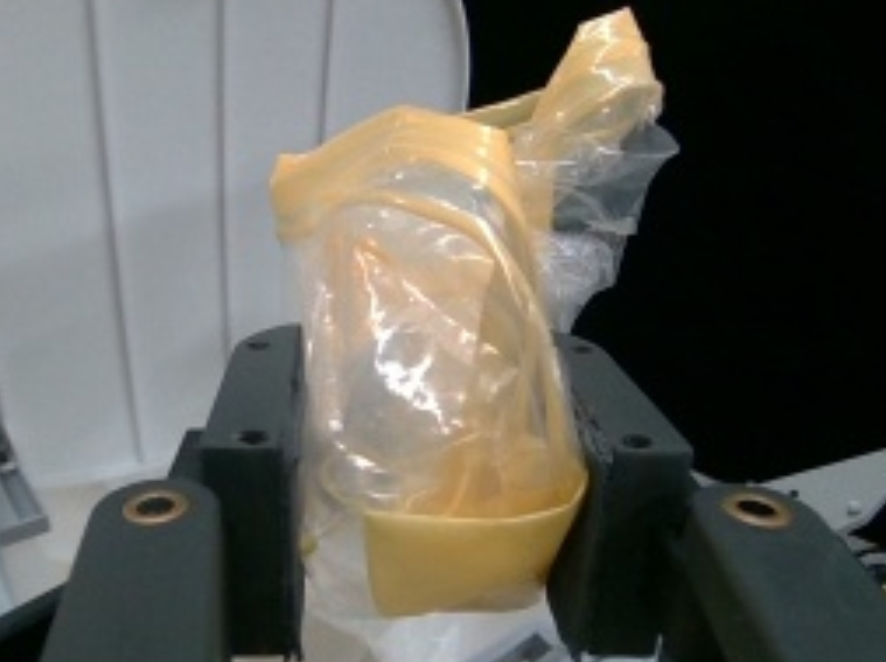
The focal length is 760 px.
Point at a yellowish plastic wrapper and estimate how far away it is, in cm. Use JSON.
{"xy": [443, 474], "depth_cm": 8.9}
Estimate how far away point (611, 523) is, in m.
0.08
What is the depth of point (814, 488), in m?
0.37
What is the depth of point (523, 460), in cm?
8.9
